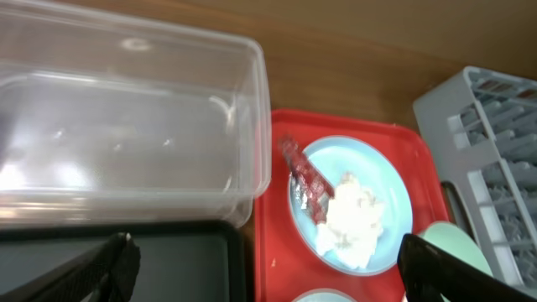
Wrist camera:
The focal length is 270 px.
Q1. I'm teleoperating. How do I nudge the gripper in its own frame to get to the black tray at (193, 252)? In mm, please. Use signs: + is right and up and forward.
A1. [-83, -160, 150]

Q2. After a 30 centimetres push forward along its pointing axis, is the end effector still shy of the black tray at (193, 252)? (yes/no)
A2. No

